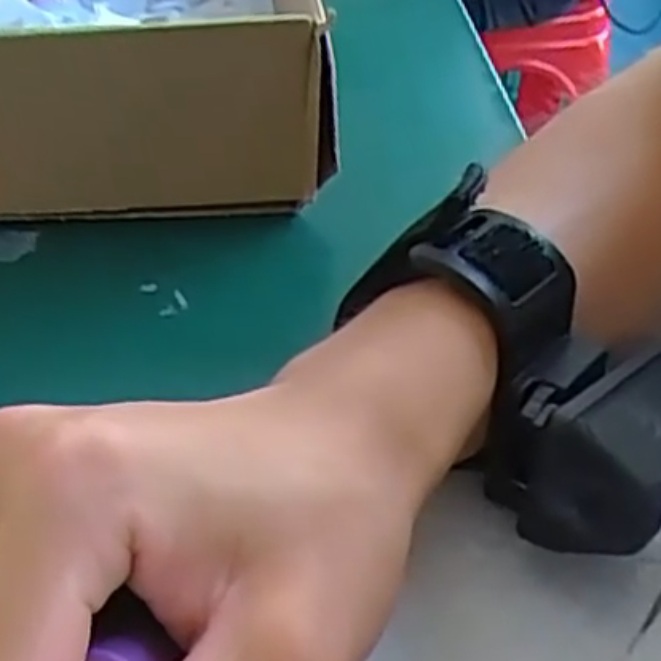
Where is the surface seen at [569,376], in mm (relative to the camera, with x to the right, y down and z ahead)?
(58, 11, 249)

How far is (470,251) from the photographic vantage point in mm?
242

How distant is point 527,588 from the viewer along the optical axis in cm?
24.3

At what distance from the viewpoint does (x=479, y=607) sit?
0.237 m

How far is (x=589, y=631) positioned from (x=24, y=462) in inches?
5.61

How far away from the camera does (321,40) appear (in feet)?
1.116

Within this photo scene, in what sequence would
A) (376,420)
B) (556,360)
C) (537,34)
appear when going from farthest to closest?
(537,34) → (556,360) → (376,420)

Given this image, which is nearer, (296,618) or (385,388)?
(296,618)

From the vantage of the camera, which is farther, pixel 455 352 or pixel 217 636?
pixel 455 352

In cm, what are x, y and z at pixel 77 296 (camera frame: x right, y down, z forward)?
(-8.8, -1.2, 34.0)

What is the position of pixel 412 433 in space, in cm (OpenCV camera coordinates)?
(1.7, 2.2, 21.0)

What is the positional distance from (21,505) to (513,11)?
1.257m

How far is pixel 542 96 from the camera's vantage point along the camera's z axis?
147.7 centimetres

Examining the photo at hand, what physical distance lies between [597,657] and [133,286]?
194mm

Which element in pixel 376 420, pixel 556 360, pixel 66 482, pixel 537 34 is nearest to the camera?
pixel 66 482

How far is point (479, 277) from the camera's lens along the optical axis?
0.788 ft

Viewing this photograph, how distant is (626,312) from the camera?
28.4cm

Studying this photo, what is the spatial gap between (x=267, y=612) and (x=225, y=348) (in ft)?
0.614

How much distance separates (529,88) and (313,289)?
117.8 cm

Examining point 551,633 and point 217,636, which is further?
point 551,633

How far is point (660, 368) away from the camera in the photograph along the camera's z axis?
10.53 inches

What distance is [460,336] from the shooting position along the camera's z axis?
23.4 centimetres

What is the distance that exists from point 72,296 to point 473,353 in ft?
0.534
